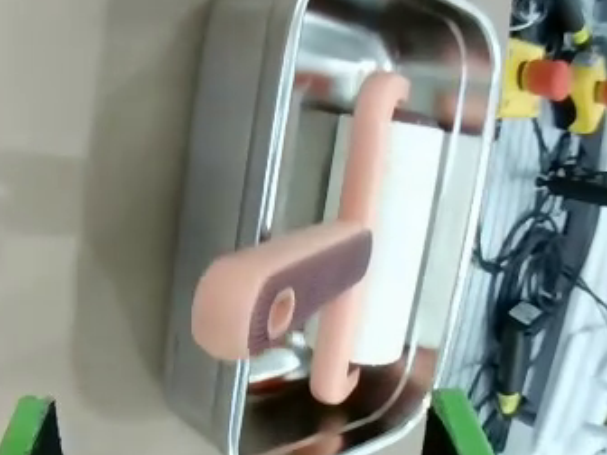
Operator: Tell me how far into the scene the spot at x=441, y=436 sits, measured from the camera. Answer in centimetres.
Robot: approximately 12.5 cm
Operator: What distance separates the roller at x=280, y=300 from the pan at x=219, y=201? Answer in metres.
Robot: approximately 0.061 m
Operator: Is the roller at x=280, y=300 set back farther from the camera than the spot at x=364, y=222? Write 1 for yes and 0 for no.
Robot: 0
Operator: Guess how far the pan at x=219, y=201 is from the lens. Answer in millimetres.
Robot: approximately 205 mm
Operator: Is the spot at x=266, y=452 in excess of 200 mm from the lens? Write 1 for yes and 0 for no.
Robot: 1
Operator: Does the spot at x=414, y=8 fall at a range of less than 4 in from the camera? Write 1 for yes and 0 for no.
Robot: 0
